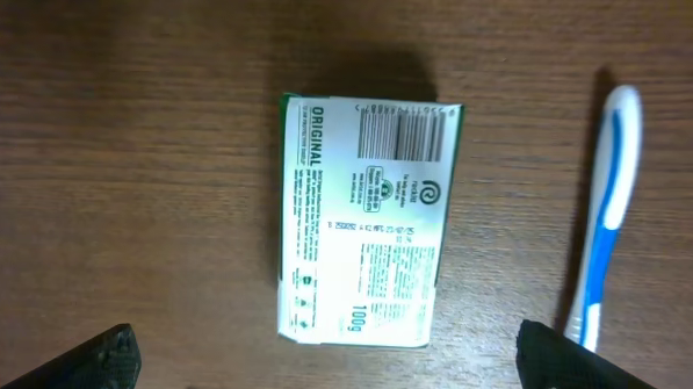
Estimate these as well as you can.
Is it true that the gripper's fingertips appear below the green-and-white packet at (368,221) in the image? Yes.
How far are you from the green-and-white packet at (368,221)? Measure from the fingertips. 4.5 cm.
